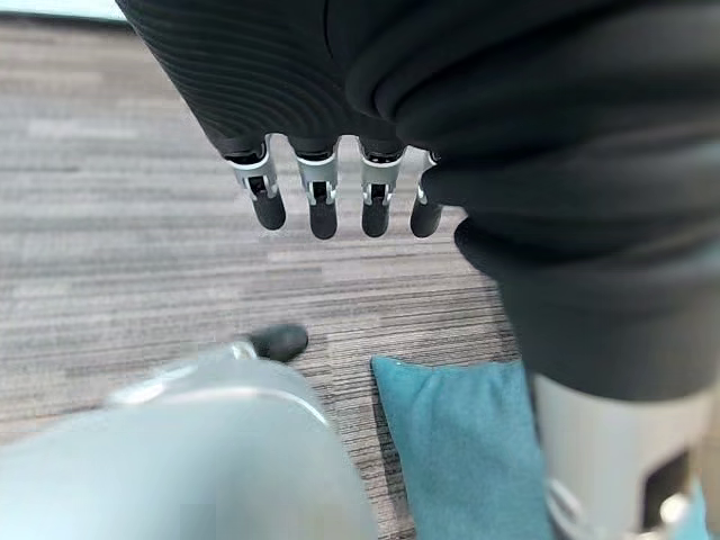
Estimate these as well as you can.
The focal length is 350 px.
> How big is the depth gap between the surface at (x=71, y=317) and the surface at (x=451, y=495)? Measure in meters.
0.089
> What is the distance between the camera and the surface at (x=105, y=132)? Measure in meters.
0.625
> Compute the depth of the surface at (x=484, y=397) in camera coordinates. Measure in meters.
0.442
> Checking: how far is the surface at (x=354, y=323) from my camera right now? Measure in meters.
0.610
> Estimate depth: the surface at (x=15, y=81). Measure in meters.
0.610
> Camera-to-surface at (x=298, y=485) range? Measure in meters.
0.189
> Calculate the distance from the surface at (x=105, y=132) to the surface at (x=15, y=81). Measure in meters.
0.183
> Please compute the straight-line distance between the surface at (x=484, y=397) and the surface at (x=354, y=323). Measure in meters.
0.250
